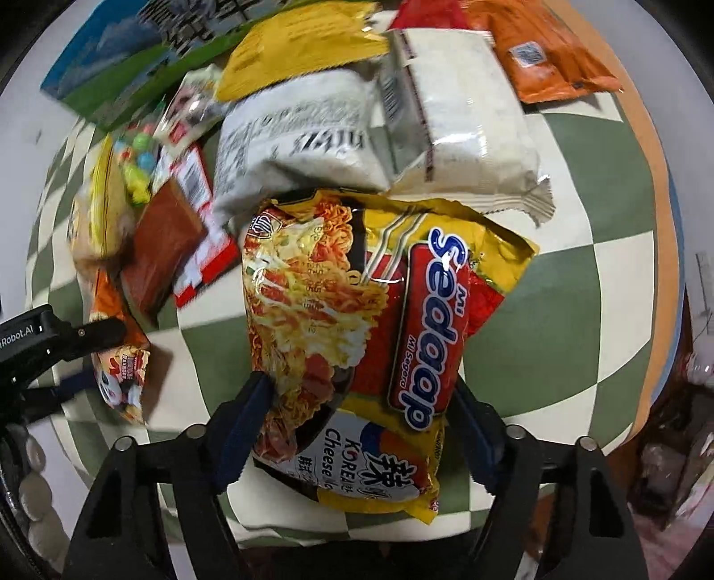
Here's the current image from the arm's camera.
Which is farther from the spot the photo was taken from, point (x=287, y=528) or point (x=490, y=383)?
point (x=287, y=528)
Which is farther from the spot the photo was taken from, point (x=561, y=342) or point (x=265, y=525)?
point (x=265, y=525)
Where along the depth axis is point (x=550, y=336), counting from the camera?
roughly 15.5 centimeters
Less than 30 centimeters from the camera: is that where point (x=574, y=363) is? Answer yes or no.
yes
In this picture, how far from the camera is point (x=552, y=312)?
roughly 15.5 centimeters
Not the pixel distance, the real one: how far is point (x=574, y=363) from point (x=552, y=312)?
roughly 4.3 centimeters
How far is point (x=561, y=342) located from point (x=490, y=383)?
roughly 6.1 centimeters
